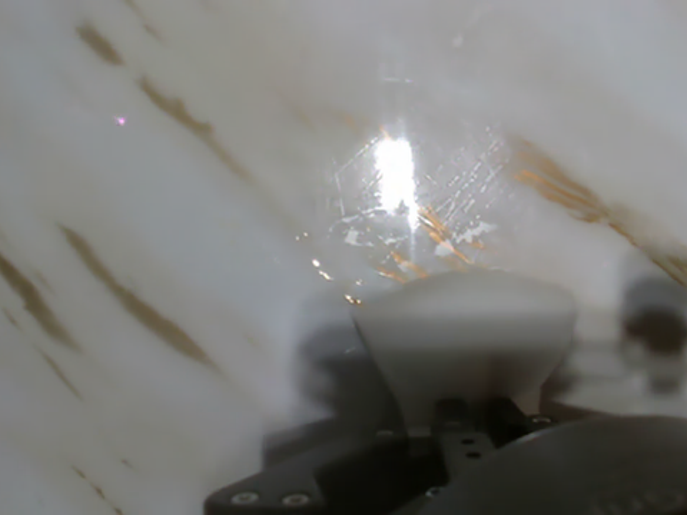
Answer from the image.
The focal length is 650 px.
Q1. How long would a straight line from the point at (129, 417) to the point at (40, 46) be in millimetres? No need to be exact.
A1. Approx. 134 millimetres

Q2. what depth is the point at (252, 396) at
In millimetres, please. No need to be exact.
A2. Approx. 229 millimetres

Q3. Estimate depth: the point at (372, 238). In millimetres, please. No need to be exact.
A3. Approx. 228 millimetres

